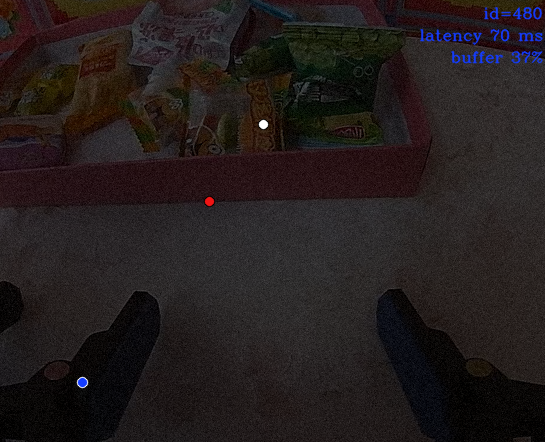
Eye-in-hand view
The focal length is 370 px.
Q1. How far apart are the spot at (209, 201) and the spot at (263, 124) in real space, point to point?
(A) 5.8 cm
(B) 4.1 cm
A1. (B) 4.1 cm

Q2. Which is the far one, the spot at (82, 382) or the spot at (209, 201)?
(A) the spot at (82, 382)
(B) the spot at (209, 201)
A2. (B) the spot at (209, 201)

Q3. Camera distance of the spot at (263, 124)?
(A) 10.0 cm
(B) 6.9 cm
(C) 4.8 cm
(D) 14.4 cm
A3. (D) 14.4 cm

